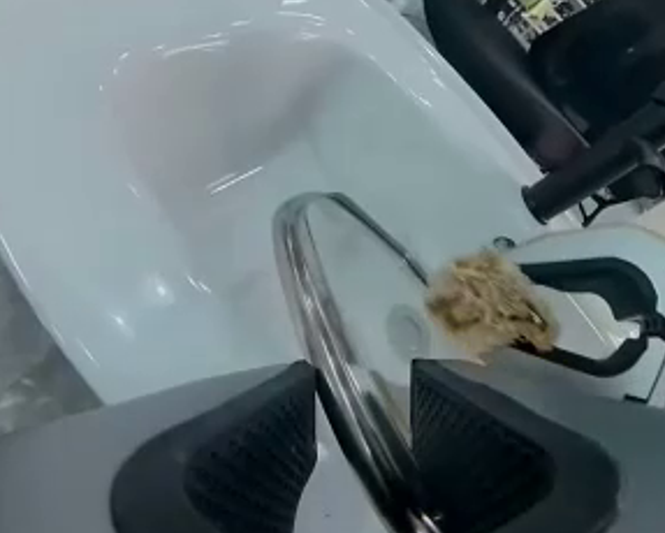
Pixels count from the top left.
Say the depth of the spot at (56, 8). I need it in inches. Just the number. 4.6
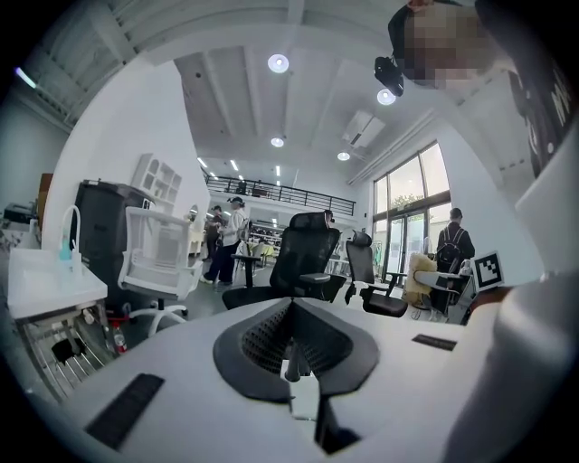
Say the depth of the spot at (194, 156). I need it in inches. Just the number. 109.1
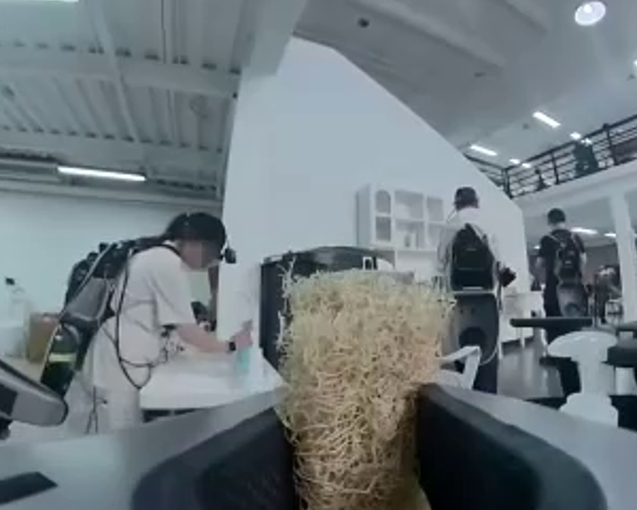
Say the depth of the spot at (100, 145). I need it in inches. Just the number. 145.5
